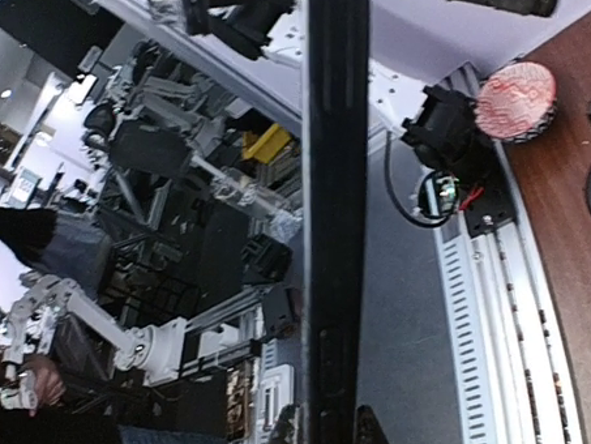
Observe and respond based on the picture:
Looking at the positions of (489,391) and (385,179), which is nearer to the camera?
(489,391)

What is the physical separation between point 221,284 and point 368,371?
7.599 feet

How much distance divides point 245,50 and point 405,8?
0.912 ft

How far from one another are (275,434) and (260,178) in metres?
0.994

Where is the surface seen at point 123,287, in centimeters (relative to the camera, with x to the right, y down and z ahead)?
(-117.7, 46.1, 286.1)

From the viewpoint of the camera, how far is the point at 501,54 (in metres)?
0.644

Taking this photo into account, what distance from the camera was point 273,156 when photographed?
104.3 cm

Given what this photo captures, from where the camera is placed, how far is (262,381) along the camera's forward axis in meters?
0.724

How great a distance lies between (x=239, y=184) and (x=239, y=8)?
37.7 cm

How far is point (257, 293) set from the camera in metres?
0.844

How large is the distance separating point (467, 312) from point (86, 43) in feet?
2.413

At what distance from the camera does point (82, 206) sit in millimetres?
3166

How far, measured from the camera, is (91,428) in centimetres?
70.9

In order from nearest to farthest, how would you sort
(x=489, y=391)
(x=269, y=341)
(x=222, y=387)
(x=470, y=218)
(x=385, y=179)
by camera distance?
(x=489, y=391), (x=470, y=218), (x=385, y=179), (x=269, y=341), (x=222, y=387)

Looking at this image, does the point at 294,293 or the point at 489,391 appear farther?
the point at 294,293

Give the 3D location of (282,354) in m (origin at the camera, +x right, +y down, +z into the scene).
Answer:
(-0.023, 0.221, 0.718)

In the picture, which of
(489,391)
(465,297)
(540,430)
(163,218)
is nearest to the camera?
(540,430)

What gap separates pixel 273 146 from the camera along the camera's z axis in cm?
102.4

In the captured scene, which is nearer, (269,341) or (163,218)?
(269,341)

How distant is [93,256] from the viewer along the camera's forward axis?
2580 mm

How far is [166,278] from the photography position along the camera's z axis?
3009 mm

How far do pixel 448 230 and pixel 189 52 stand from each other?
466 millimetres

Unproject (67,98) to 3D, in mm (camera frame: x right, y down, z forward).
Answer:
(-1893, -974, 3214)
